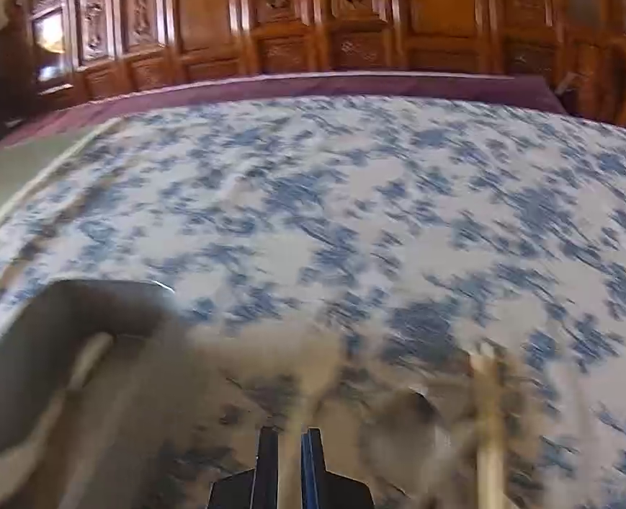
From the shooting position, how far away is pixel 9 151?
0.790m

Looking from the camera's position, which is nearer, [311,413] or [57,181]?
[311,413]

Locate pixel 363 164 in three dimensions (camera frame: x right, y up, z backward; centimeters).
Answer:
(5.3, 9.6, -45.9)

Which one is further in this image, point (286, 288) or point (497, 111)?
point (497, 111)

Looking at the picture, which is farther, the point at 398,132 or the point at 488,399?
the point at 398,132

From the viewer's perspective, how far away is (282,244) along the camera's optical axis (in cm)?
36.0

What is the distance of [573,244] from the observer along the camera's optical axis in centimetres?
32.7

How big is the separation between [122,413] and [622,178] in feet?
1.745

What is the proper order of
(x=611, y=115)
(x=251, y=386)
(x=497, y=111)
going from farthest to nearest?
1. (x=611, y=115)
2. (x=497, y=111)
3. (x=251, y=386)

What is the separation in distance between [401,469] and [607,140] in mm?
545

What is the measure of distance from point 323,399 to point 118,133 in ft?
2.015

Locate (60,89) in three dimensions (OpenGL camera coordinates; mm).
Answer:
(-975, 705, -1481)

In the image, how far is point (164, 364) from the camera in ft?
0.718

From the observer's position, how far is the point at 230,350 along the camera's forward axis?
10.81 inches

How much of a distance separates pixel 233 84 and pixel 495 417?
1.222m

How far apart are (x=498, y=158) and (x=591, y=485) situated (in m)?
0.363

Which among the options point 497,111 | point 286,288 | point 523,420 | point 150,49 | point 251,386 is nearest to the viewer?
point 523,420

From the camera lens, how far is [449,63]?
112.7 cm

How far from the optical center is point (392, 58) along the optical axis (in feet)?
3.823

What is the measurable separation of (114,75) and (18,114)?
593 millimetres

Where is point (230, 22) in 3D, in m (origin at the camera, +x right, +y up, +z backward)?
(-0.241, 0.734, -1.237)

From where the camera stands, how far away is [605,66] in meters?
0.685

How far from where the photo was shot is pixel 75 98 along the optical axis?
148.2cm
